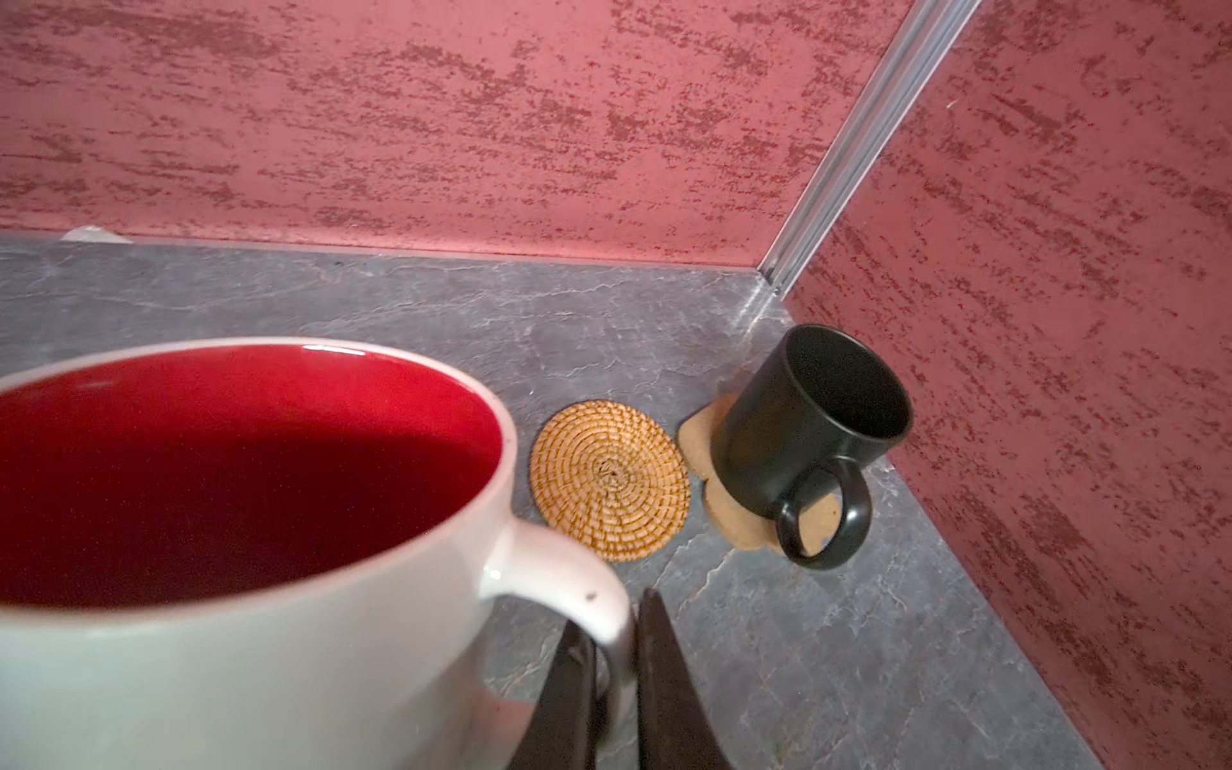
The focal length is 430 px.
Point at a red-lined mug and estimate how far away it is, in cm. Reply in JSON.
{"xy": [267, 602], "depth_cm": 5.1}
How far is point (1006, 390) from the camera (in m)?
0.346
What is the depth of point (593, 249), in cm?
45.6
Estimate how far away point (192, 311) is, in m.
0.282
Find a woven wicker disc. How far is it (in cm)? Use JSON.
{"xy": [609, 477], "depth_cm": 28.2}
